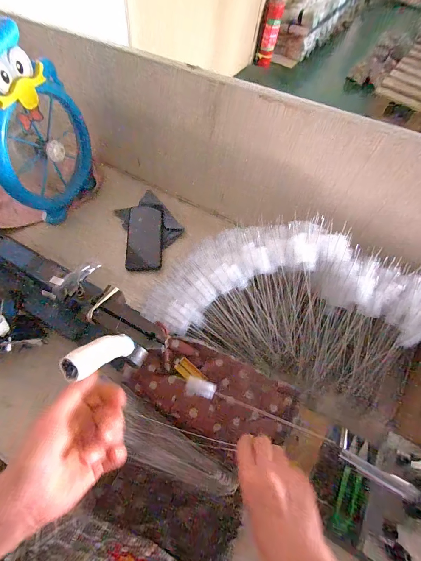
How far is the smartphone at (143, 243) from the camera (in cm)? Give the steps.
Edge pixels: (145, 205), (143, 272)
Actual size parallel to the image plane ≈ 14.5 cm
Apparent size = sqrt((145 - 143)^2 + (272 - 205)^2) = 67 px
Focal length ≈ 280 px
Distance = focal length * actual size / apparent size = 280 * 14.5 / 67 = 60.6 cm
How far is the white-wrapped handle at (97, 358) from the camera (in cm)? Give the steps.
Edge pixels: (60, 369), (145, 349)
Actual size parallel to the image plane ≈ 9.3 cm
Apparent size = sqrt((145 - 60)^2 + (369 - 349)^2) = 87 px
Distance = focal length * actual size / apparent size = 280 * 9.3 / 87 = 29.9 cm
